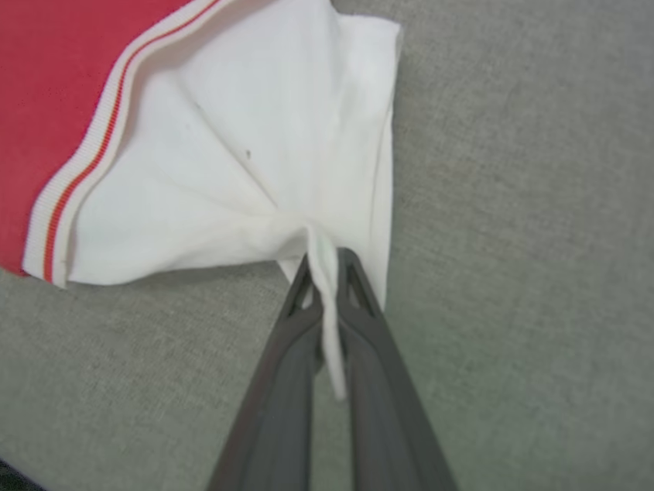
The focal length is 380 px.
I'd like the distance from the camera to point column 475, row 432. Round it.
From the viewpoint of this photo, point column 475, row 432 is 5 in away.
Along the viewing direction, how far away is point column 635, row 84? Round it.
Point column 635, row 84 sits 6 in from the camera.
What is the distance between point column 195, row 414 and point column 251, row 84, measured point to point? Round it.
The distance separating point column 195, row 414 and point column 251, row 84 is roughly 5 in.
i need the depth for point column 196, row 302
Round it.
The z-distance from the camera to point column 196, row 302 is 5 in.
If I'm looking through this camera, how far away is point column 439, row 246? Round it.
The distance between the camera and point column 439, row 246 comes out to 6 in.
Point column 251, row 84 is how far from the camera? Round it.
The estimated depth of point column 251, row 84 from the camera is 6 in.
